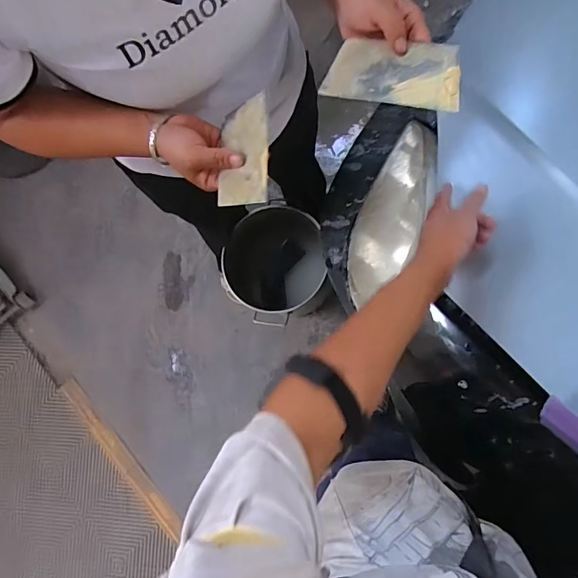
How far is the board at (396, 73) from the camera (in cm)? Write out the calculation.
Edge pixels: (330, 65), (460, 79)
Real span: about 12.9 cm
Span in the image = sqrt((460 - 330)^2 + (79 - 65)^2) = 131 px
Focal length: about 420 px
Depth = focal length * real span / span in the image = 420 * 12.9 / 131 = 41.4 cm
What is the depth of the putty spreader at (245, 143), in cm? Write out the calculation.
Edge pixels: (247, 100), (246, 205)
Real span: about 11.4 cm
Span in the image = sqrt((247 - 246)^2 + (205 - 100)^2) = 105 px
Depth = focal length * real span / span in the image = 420 * 11.4 / 105 = 45.6 cm
